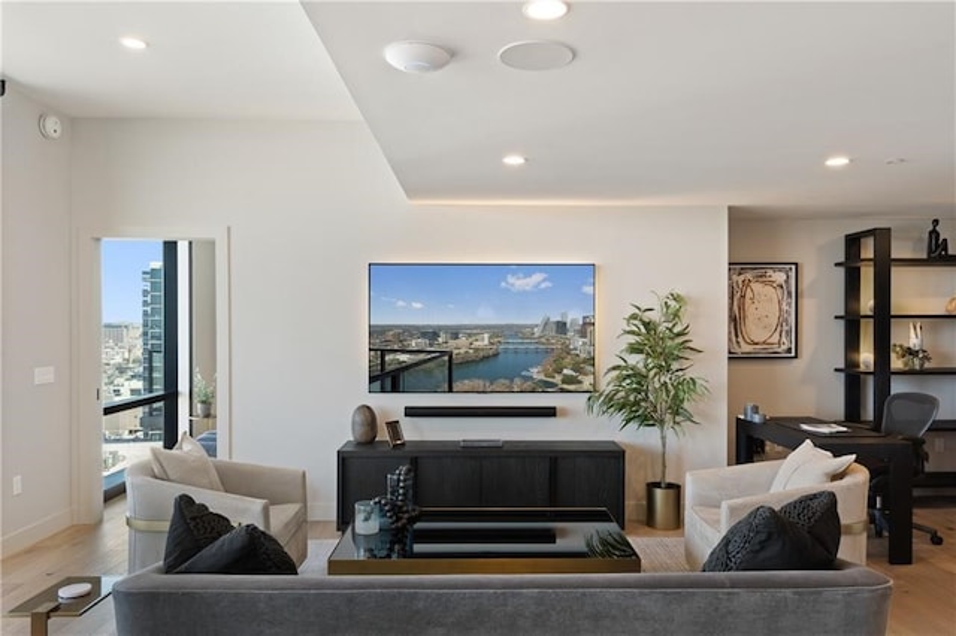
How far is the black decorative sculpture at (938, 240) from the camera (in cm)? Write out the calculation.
Opposite edges: (936, 218), (938, 257)
Actual size ≈ 34.7 cm
Size in the image = √((938 - 936)² + (257 - 218)²) = 39 px
Focal length ≈ 660 px
Depth = focal length × actual size / size in the image = 660 × 34.7 / 39 = 587.2 cm
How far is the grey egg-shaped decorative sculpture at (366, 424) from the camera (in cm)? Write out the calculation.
Opposite edges: (364, 403), (364, 444)
Actual size ≈ 30.3 cm
Size in the image = 444 - 403 = 41 px
Depth = focal length × actual size / size in the image = 660 × 30.3 / 41 = 487.8 cm
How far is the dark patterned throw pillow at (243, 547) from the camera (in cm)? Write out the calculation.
Opposite edges: (174, 570), (297, 570)
Actual size ≈ 37.8 cm
Size in the image = 297 - 174 = 123 px
Depth = focal length × actual size / size in the image = 660 × 37.8 / 123 = 202.8 cm
